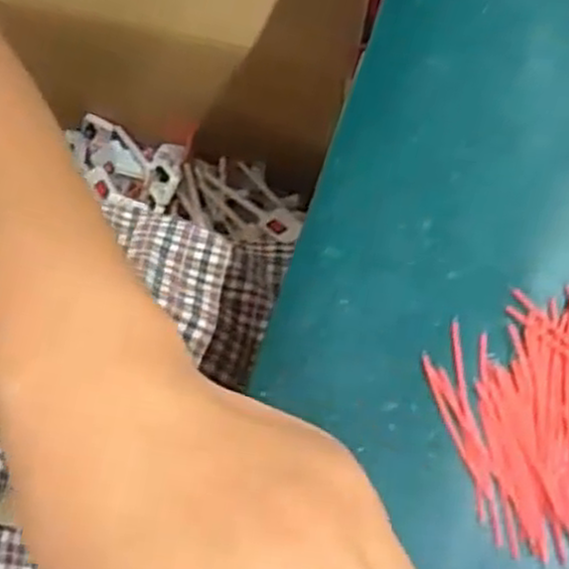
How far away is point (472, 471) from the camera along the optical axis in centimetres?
26.0

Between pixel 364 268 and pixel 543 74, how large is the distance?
0.392 ft

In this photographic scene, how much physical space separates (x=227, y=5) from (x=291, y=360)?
0.55 m

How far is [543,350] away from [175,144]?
2.466ft

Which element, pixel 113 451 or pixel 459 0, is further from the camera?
pixel 459 0

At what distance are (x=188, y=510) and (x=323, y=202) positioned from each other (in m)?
0.15

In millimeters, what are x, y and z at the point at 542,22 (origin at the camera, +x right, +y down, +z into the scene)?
(114, -116, 329)

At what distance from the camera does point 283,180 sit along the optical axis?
3.016ft

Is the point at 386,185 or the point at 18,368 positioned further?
the point at 386,185

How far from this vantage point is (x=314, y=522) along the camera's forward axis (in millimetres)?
185

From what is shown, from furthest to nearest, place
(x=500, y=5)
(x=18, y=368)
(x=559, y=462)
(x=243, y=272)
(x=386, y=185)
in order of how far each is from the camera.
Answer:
(x=243, y=272) → (x=500, y=5) → (x=386, y=185) → (x=559, y=462) → (x=18, y=368)

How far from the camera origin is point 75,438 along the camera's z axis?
0.19m

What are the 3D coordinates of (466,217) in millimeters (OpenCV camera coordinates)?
(72, -26, 295)

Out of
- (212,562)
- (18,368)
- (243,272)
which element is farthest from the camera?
(243,272)

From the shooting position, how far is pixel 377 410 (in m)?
0.27

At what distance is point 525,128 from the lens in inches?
12.11

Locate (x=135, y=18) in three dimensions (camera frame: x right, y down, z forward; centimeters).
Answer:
(-14.7, -26.4, 75.3)

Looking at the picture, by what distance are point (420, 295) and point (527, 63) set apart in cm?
12.0

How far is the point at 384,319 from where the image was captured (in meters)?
0.28

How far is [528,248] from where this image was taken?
288 mm

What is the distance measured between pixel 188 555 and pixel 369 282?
0.14m

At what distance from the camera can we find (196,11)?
0.74 metres
